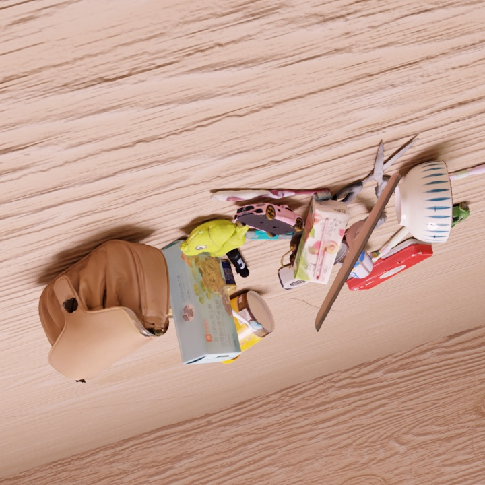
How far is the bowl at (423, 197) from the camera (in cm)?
87.6
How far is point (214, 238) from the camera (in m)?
0.849
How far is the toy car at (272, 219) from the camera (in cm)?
84.9
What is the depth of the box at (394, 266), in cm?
129.3
